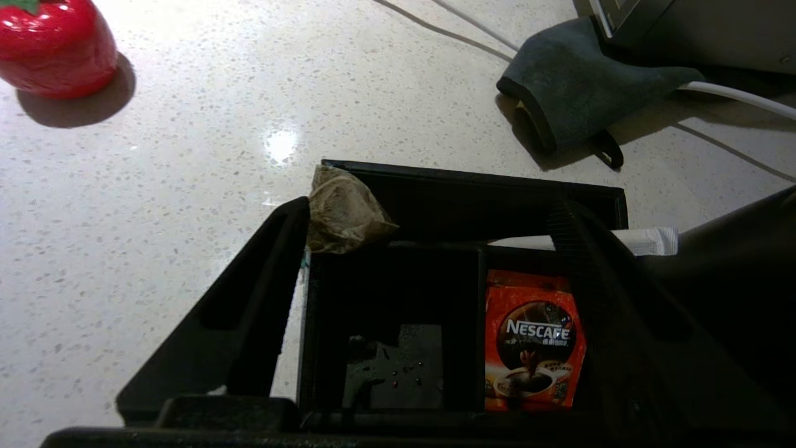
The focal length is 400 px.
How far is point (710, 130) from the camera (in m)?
0.383
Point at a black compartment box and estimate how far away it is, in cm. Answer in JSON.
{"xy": [472, 186], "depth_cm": 20.1}
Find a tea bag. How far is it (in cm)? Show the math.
Position in the image: (341, 212)
Edge pixels: (352, 250), (354, 175)
Size in the image = √((354 − 352)² + (250 − 175)²) = 75 px
Actual size ≈ 3.3 cm
Depth = focal length × actual size / size in the image = 400 × 3.3 / 75 = 17.6 cm
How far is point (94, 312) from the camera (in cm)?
23.5
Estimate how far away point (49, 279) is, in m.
0.239
